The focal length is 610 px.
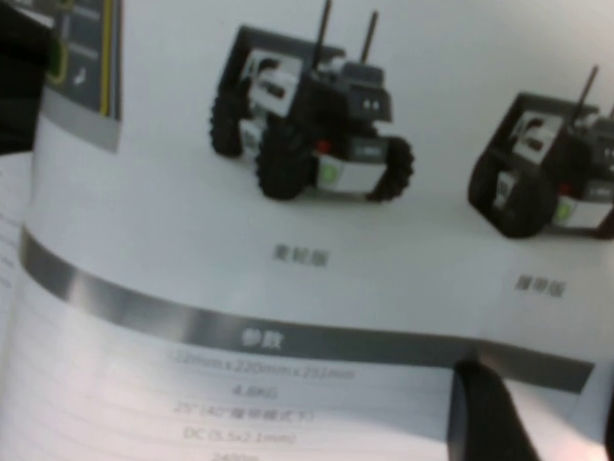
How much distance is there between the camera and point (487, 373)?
0.358 ft

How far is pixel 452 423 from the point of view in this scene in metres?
0.113

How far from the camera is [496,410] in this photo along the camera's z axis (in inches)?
3.75

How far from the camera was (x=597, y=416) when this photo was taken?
0.118 metres

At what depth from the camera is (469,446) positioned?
86mm

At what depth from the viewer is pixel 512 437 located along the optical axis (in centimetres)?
8.8
